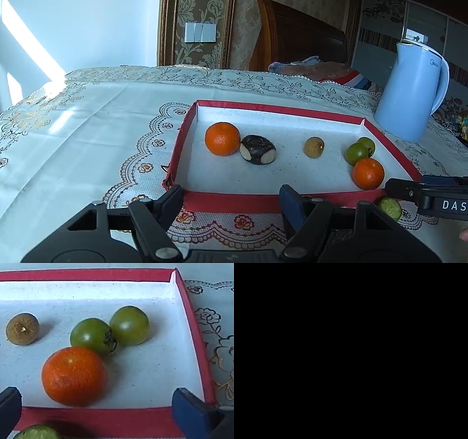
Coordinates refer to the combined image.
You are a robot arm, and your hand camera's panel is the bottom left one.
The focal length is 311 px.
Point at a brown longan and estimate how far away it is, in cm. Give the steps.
Position in the image: (23, 329)
Opposite edges: (6, 329), (39, 329)
Apparent size = 39 − 6 = 33 px
Actual size ≈ 3.0 cm
Depth = focal length × actual size ÷ apparent size = 311 × 3.0 ÷ 33 = 28.3 cm
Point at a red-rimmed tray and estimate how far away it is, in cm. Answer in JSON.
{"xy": [197, 336], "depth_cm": 22.0}
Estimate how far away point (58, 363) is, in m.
0.204
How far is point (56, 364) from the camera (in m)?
0.204
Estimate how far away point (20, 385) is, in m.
0.233
